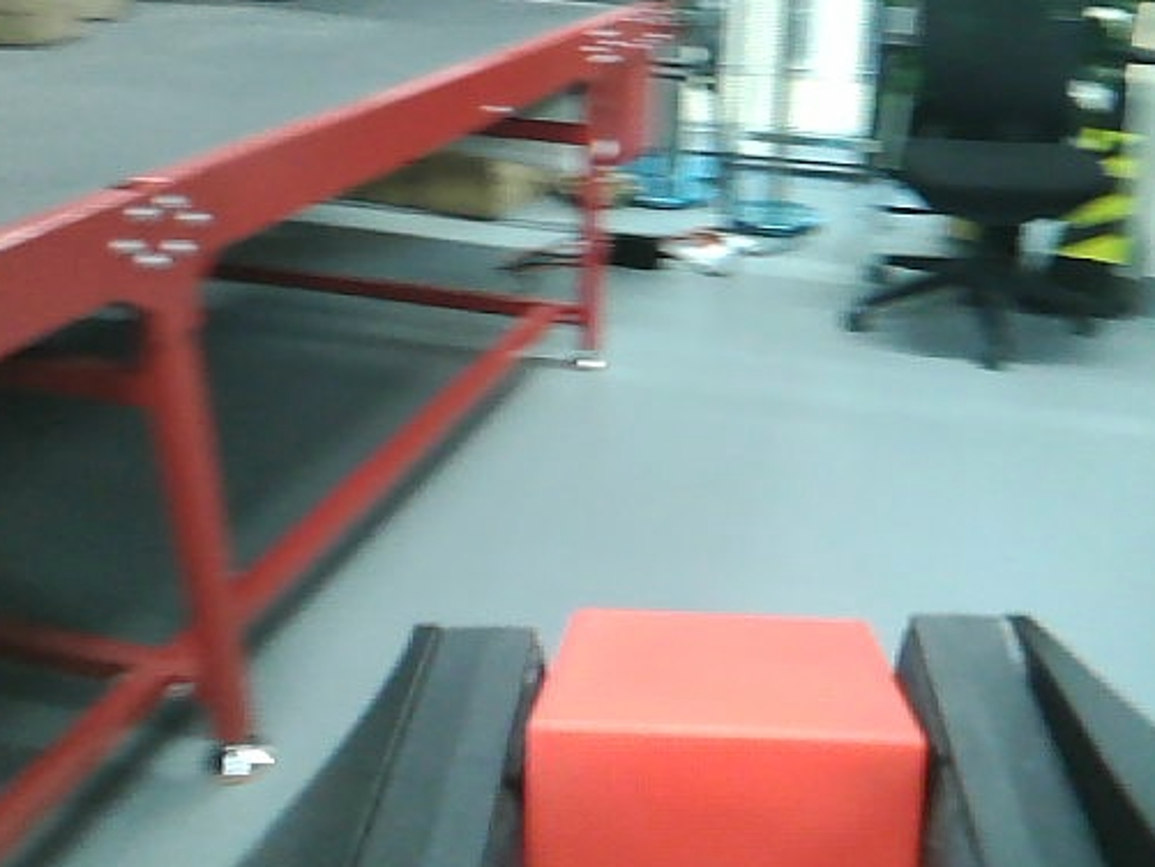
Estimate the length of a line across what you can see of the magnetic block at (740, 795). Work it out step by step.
Physical span ≈ 3.2 cm
Opposite edges: (528, 793), (920, 797)
Apparent span = √((920 - 528)² + (797 - 793)²) = 392 px
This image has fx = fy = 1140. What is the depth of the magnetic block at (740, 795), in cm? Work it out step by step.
Depth = focal length · physical span / apparent span = 1140 · 3.2 / 392 = 9.3 cm
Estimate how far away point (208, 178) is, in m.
1.237
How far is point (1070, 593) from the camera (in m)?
1.872
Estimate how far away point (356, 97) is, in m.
1.566
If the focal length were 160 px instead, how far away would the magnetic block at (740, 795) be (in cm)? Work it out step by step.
Depth = focal length · physical span / apparent span = 160 · 3.2 / 392 = 1.3 cm
